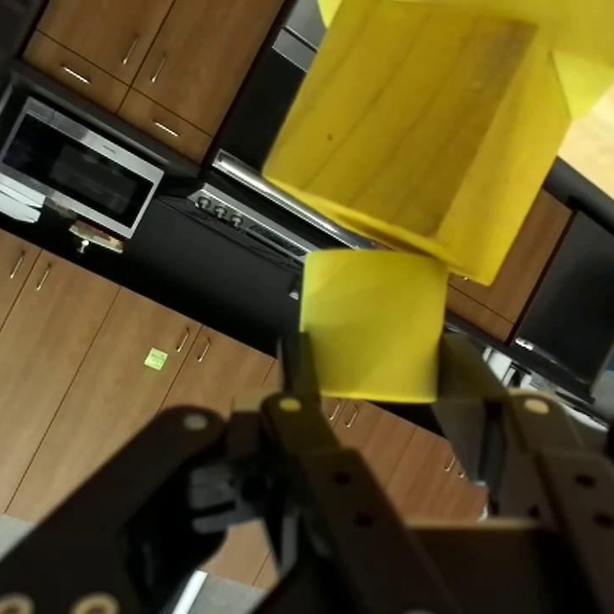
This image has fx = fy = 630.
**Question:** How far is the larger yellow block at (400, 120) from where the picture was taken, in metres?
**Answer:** Roughly 0.140 metres.

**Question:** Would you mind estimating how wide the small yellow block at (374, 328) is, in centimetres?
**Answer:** Maybe 3.6 centimetres.

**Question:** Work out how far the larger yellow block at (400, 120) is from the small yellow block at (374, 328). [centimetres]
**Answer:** roughly 4.9 centimetres

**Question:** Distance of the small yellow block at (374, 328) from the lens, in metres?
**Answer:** About 0.155 metres.

